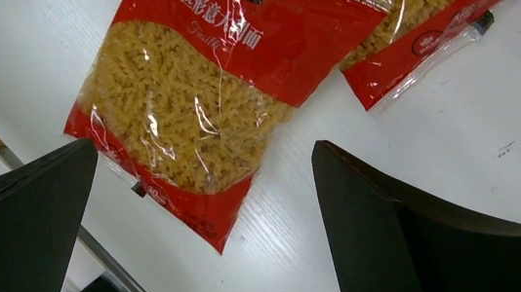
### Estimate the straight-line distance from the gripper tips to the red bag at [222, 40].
About 122 millimeters

